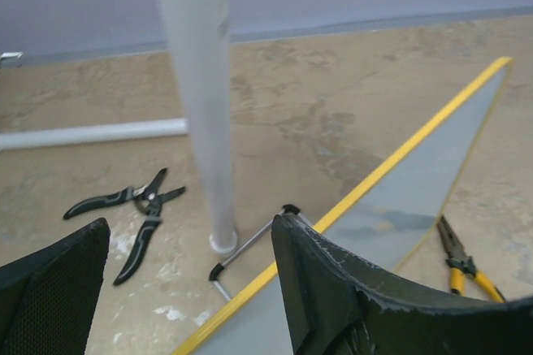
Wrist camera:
how far sideways is the pipe near (209,37) from the tool tip
right 6mm
gripper pushed 60mm where it points... still short of the pipe near (209,37)?
Options: Yes | No
No
